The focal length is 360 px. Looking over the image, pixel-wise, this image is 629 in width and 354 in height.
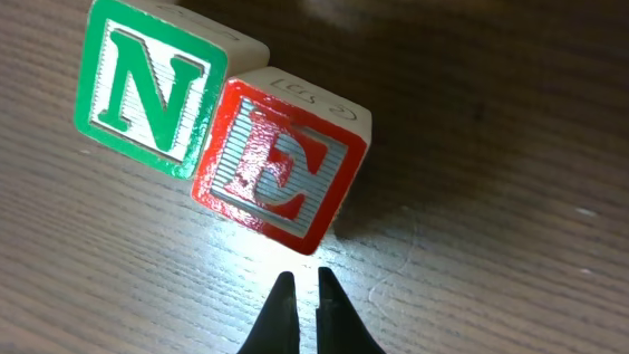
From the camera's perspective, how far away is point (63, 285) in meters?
0.135

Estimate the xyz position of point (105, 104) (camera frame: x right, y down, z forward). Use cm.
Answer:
(-4.4, -1.5, 7.2)

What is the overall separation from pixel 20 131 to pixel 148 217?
5.1 cm

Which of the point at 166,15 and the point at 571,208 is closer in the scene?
the point at 166,15

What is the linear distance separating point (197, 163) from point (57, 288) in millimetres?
108

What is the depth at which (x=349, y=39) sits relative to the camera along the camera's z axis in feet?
0.295

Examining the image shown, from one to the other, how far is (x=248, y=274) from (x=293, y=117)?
69mm

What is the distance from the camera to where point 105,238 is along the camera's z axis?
123 mm

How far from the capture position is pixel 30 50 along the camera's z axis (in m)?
0.103

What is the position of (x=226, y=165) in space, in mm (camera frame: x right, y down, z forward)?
(-18, -2, 73)

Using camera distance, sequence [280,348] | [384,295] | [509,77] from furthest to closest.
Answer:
[384,295]
[509,77]
[280,348]

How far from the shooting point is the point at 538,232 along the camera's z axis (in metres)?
0.100

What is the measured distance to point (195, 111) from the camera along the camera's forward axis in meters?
0.070

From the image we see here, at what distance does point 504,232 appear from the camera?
0.333 ft

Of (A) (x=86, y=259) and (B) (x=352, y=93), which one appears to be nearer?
(B) (x=352, y=93)

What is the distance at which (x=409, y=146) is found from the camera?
0.318 feet

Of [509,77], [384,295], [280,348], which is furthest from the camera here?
[384,295]

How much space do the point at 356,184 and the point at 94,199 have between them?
8.8cm

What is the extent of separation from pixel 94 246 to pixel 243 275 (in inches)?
2.21

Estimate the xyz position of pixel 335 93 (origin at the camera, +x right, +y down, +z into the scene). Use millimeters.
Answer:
(5, -22, 95)

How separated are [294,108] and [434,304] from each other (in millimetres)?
79

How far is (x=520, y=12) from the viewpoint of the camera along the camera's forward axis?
8.3 centimetres
